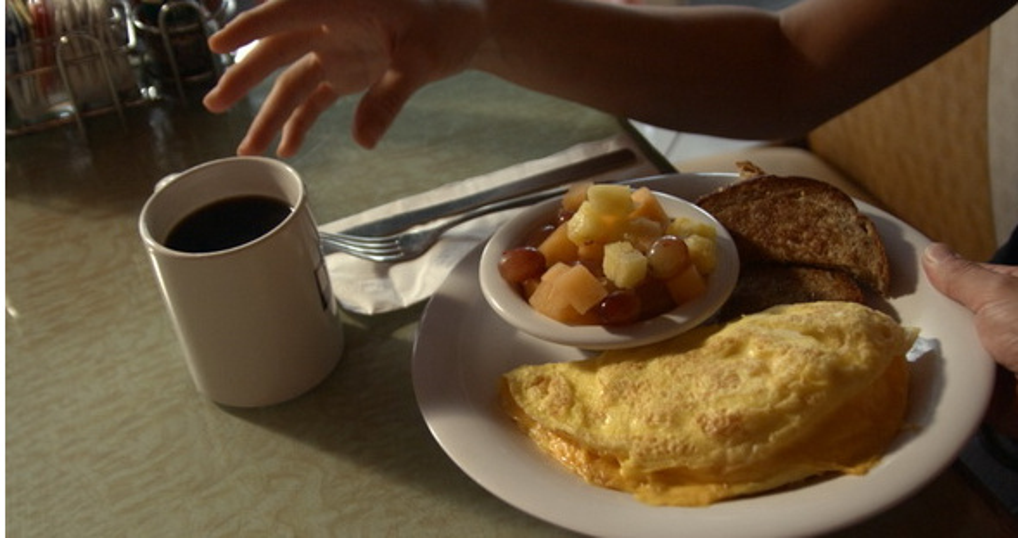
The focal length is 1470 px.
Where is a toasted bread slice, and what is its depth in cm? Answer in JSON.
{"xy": [801, 227], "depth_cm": 75.1}
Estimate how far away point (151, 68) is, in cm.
96.8
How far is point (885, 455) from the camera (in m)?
0.616
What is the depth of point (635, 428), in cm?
62.8
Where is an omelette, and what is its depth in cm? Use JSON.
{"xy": [723, 405], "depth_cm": 62.5}
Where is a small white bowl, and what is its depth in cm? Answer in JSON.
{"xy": [604, 334], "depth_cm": 66.4}
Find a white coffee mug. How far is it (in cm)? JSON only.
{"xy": [246, 286], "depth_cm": 65.9}
